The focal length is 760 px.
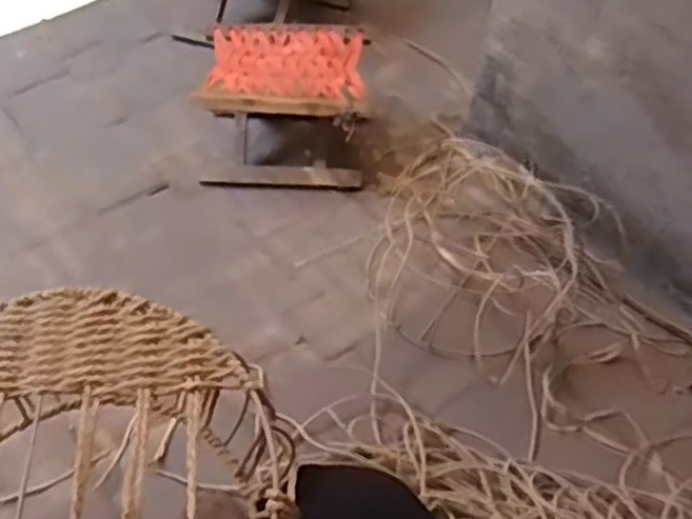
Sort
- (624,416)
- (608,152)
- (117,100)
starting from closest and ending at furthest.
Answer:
(624,416) → (608,152) → (117,100)

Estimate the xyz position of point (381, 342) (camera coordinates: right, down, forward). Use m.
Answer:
(0.047, 0.119, 1.094)

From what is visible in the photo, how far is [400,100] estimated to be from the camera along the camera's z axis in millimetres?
1534

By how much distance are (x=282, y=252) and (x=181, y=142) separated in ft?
1.05

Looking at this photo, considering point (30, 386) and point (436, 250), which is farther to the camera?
point (436, 250)

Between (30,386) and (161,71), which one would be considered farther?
(161,71)

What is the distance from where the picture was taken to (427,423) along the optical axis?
1.05 m

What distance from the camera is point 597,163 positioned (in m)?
1.25

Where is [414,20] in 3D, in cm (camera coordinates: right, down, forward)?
(15.4, -57.5, 195.0)

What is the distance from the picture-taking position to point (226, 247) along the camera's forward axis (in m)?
1.25

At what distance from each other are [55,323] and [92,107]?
3.603 feet

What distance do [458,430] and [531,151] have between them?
20.81 inches

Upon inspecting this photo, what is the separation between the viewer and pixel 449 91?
1.60 meters

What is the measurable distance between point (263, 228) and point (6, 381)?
2.798 ft

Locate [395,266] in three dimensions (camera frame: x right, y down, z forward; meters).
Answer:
(0.065, 0.012, 1.106)

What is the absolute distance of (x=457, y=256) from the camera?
1240mm

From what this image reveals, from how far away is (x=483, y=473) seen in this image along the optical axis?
1005 mm

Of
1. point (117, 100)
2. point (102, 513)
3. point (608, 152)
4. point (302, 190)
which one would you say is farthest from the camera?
point (117, 100)

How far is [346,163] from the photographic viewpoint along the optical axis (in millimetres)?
1402

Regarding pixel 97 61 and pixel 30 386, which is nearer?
pixel 30 386

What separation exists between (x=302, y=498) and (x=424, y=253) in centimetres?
80.9

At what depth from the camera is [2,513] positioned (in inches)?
34.74

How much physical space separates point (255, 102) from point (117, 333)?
2.639ft
